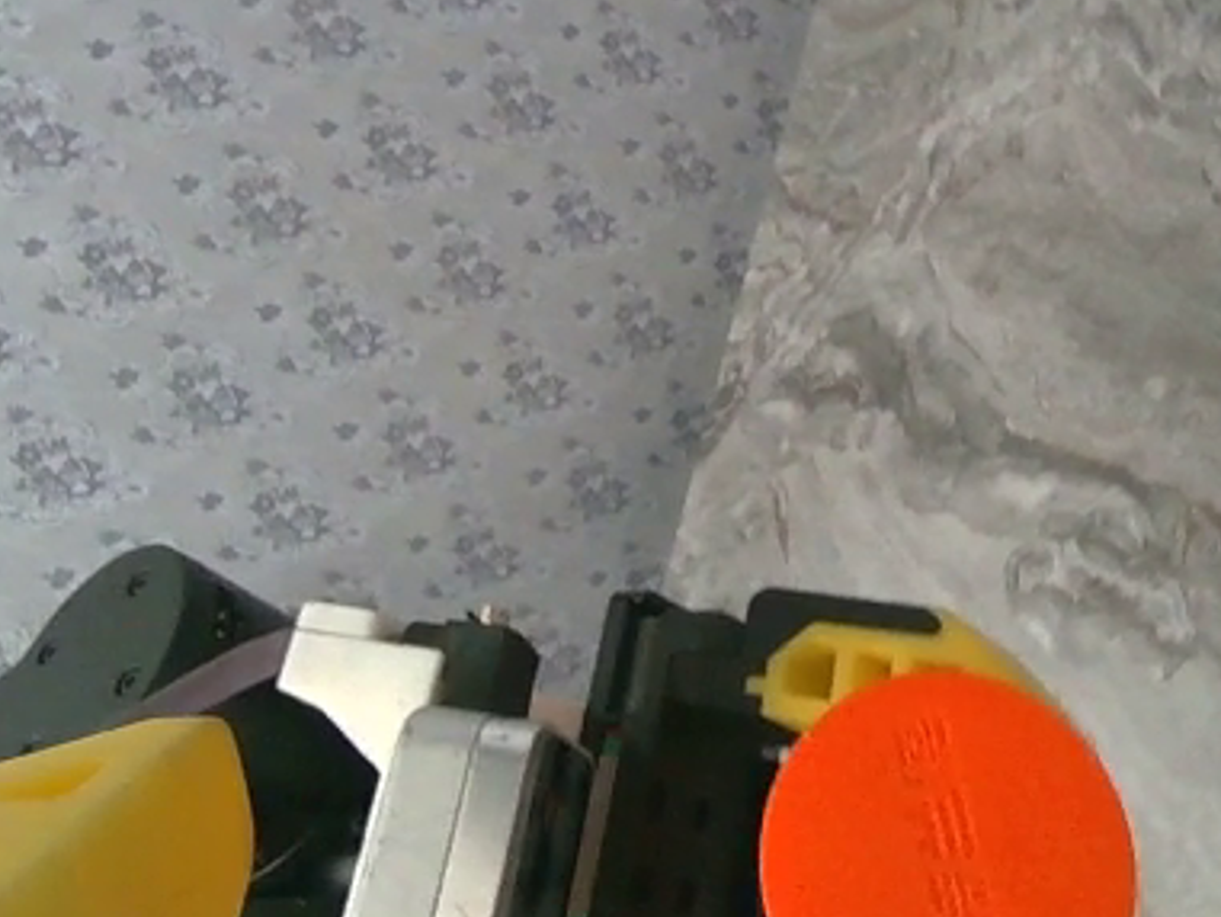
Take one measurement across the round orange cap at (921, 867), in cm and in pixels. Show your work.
True size ≈ 5.0 cm
Edges: (761, 867), (1136, 867)
Size in the image = 1136 - 761 = 375 px
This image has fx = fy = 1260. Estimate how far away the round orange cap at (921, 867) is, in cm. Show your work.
Distance from the camera = focal length * true size / size in the image = 1260 * 5.0 / 375 = 16.8 cm
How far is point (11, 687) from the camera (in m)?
0.27
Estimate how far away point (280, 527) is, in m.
0.76
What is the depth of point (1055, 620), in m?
0.53
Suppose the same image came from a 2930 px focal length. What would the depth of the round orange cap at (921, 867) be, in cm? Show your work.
Distance from the camera = focal length * true size / size in the image = 2930 * 5.0 / 375 = 39.1 cm
